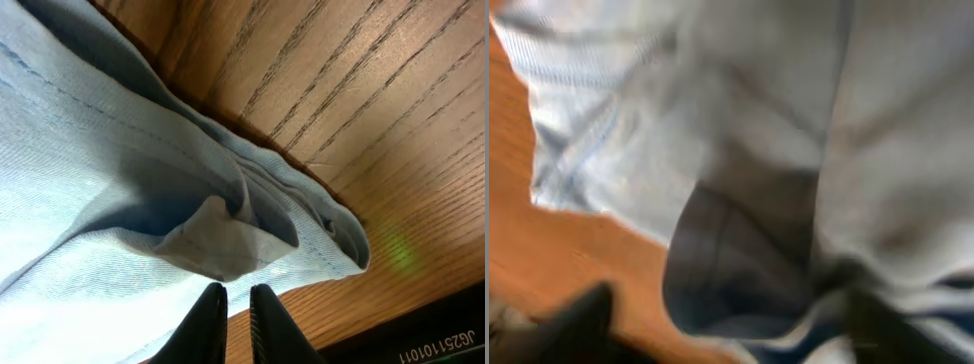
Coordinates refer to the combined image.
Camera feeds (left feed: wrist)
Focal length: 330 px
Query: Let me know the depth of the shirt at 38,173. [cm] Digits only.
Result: 10.0
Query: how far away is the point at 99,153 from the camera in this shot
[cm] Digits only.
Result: 9.7
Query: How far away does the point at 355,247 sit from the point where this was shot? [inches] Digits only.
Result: 5.3
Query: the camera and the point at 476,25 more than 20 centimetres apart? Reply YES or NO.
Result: NO.
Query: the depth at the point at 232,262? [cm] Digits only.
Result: 11.7
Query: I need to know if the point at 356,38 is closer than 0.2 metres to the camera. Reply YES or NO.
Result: YES.
